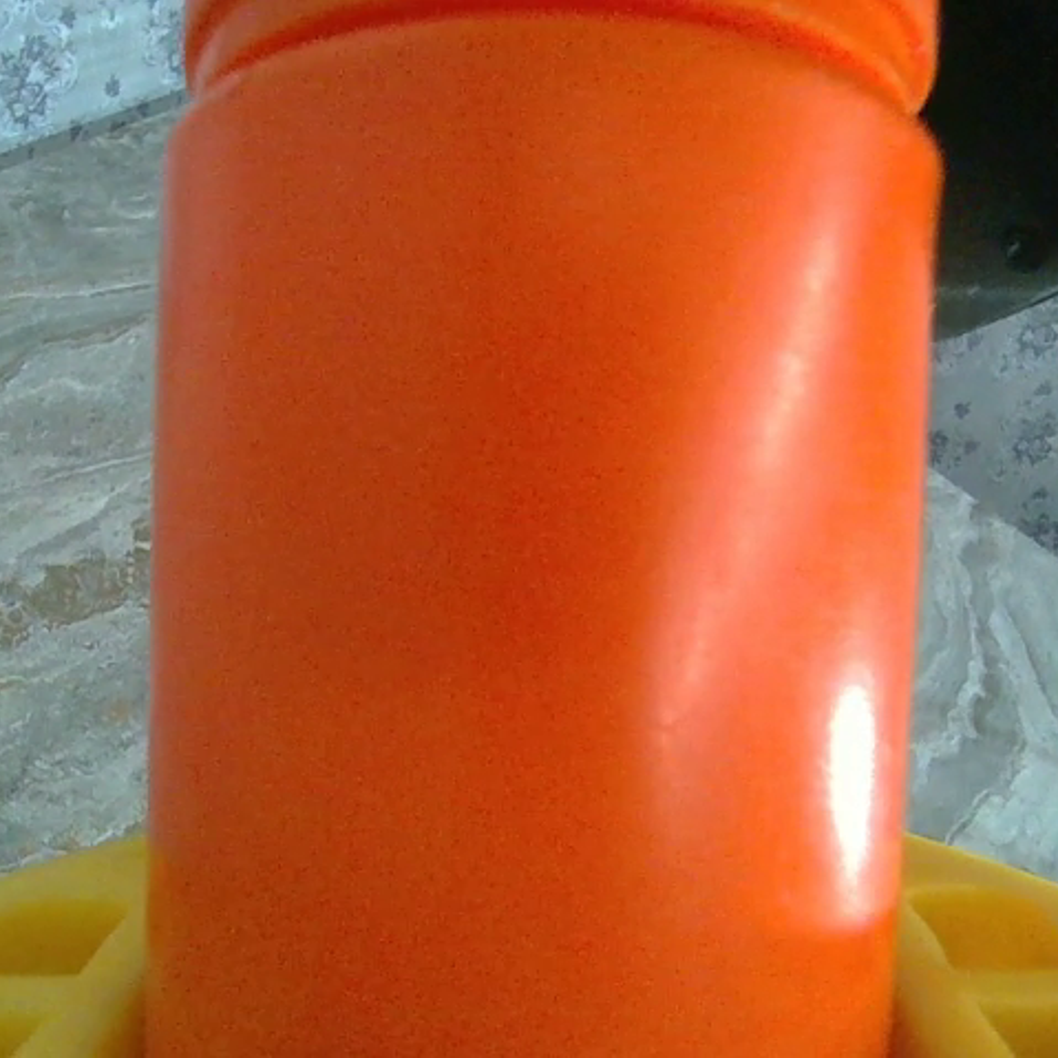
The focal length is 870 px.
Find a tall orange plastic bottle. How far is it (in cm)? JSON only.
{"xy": [546, 290], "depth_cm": 4.7}
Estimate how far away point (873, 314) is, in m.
0.054
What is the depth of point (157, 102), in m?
0.530
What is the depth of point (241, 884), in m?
0.053
